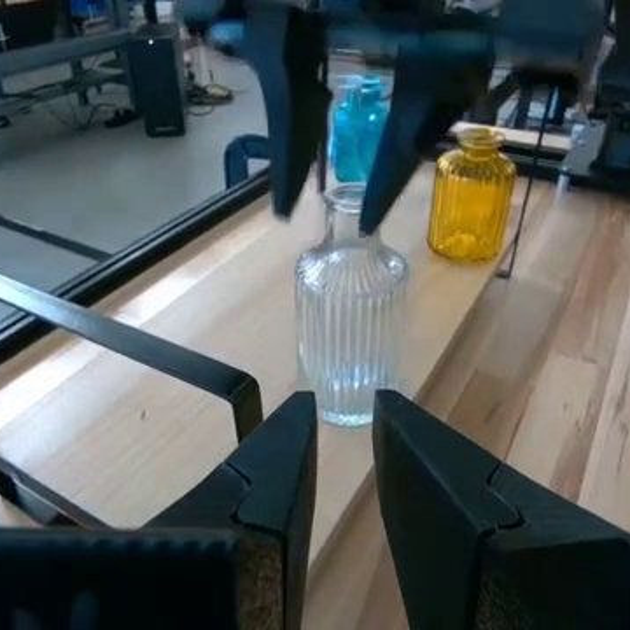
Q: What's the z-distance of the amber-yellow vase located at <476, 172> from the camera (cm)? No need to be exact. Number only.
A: 43
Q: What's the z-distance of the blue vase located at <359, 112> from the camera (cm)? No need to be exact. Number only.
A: 63
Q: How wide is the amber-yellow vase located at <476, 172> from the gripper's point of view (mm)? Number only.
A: 59
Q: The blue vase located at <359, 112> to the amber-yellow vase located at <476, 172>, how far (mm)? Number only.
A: 244
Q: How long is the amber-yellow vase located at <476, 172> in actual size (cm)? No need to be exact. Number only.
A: 10
